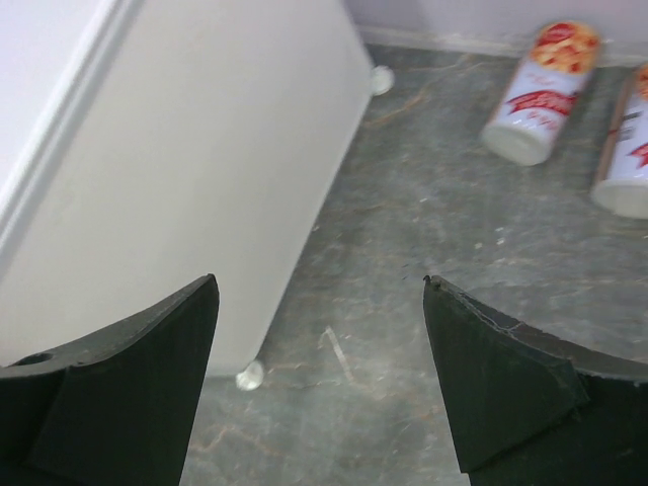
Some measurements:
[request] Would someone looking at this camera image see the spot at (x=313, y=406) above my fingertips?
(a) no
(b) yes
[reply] a
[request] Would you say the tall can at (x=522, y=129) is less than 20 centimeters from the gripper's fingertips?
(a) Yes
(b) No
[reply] b
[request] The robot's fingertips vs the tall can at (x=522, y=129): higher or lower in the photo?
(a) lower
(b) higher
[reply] a
